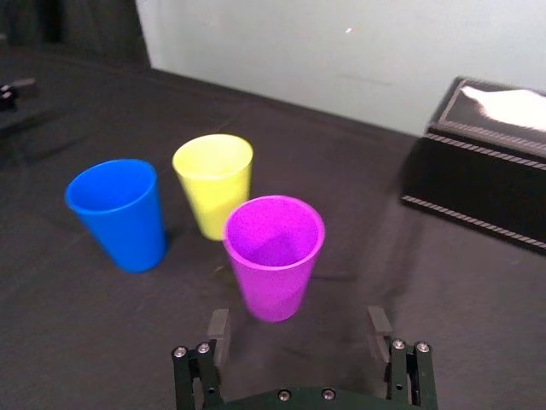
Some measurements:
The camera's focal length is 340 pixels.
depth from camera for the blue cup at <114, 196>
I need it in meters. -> 0.285 m
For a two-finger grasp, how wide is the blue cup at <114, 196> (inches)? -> 2.3 in
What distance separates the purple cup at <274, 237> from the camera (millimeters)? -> 261 mm
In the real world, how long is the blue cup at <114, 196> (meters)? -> 0.091 m
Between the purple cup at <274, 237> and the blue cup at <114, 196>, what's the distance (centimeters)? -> 14.2 cm
